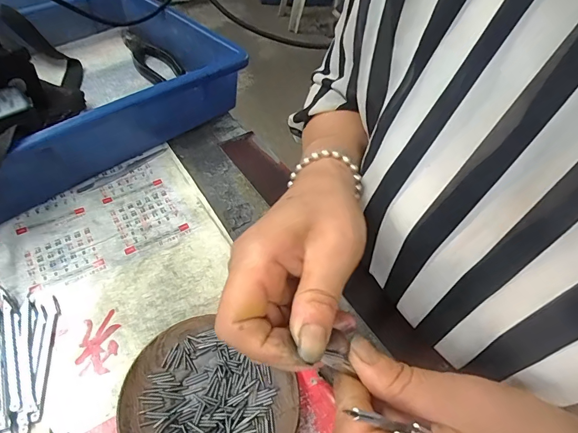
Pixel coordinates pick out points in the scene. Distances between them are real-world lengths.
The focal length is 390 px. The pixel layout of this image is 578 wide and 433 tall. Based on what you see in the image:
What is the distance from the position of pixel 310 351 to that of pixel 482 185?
11.8 centimetres

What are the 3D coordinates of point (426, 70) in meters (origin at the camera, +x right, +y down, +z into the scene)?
(0.076, -0.081, 0.222)

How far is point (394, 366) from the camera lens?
19.6 cm

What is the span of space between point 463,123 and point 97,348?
291 millimetres

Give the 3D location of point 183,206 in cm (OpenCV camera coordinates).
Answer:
(-10.7, -1.0, 38.3)

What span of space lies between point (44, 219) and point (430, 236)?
0.345 meters

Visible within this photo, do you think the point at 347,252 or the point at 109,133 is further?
the point at 109,133

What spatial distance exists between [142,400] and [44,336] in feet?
0.322

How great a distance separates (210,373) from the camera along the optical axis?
27.9 cm

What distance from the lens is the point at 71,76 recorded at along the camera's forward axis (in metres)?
0.498

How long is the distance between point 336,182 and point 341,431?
12.7 centimetres

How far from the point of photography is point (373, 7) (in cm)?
25.4

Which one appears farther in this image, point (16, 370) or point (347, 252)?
point (16, 370)

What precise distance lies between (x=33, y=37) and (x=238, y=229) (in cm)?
39.4

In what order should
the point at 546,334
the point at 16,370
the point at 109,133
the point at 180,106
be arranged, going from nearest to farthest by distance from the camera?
the point at 546,334 < the point at 16,370 < the point at 109,133 < the point at 180,106

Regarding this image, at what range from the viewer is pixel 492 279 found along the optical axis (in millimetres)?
217

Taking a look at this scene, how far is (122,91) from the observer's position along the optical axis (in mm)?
498

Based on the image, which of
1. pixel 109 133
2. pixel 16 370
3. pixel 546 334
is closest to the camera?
pixel 546 334

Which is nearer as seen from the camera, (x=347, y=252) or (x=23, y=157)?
(x=347, y=252)

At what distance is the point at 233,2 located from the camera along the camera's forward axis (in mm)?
2384

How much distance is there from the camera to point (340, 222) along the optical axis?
0.202 metres

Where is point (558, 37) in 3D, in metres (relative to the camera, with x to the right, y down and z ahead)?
(0.110, -0.074, 0.169)

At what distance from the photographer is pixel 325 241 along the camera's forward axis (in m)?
0.199
